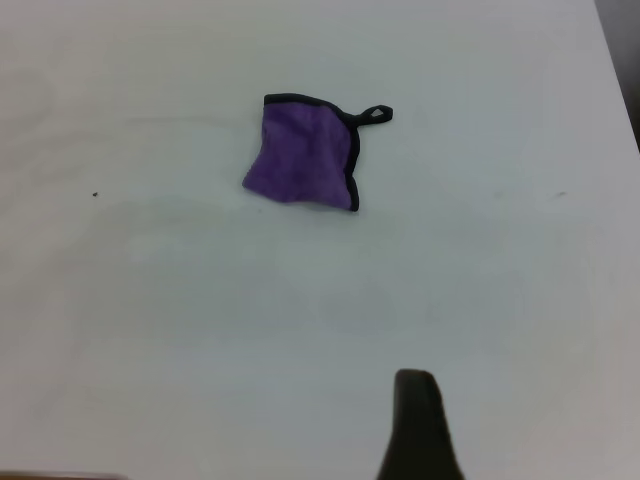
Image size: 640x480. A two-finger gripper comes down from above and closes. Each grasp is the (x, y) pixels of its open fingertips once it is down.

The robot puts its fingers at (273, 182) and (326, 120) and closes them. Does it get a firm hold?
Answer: No

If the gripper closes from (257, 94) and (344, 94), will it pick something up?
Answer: No

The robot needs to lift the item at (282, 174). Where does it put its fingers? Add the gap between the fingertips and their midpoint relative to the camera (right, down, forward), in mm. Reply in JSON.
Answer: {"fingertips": [[253, 150], [347, 150]], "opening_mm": 90, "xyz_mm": [-13, -91, 582]}

